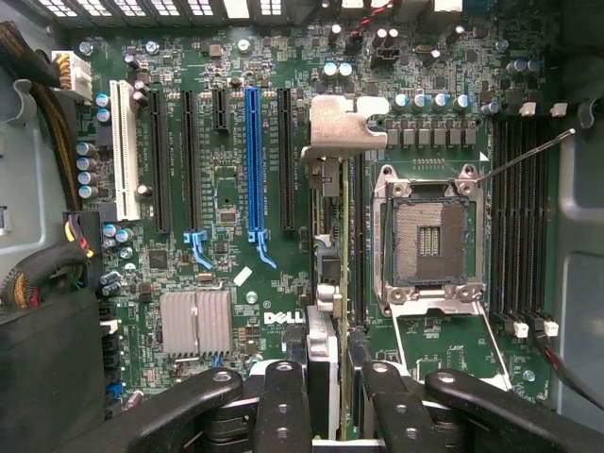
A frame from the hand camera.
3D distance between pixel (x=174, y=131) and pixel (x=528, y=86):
23.8 cm
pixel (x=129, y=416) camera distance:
8.4 cm
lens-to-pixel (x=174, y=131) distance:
24.2 cm
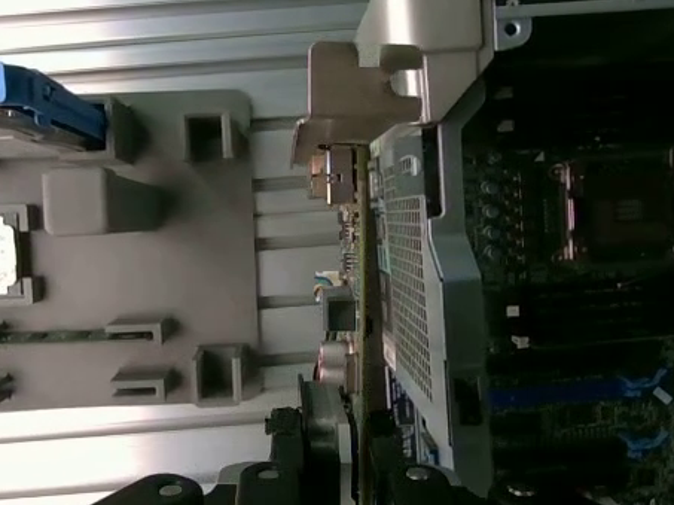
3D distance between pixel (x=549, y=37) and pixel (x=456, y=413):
16.0 cm
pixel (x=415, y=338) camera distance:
28.9 cm
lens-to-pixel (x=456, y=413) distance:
23.8 cm
